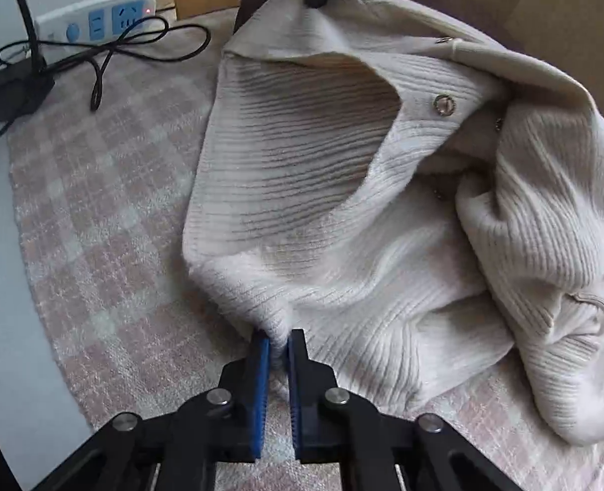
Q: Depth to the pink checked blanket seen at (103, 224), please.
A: 6.3 in
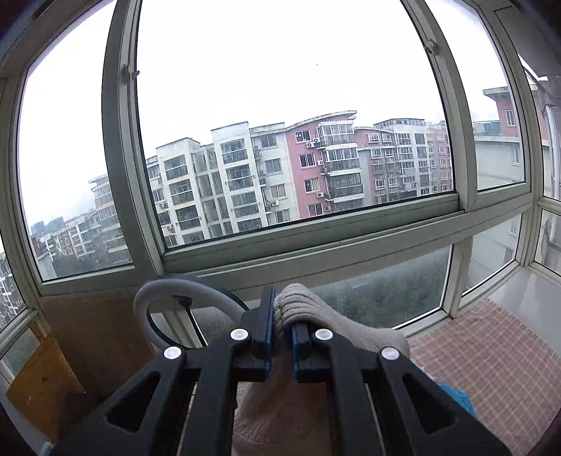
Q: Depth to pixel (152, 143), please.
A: 15.4 in
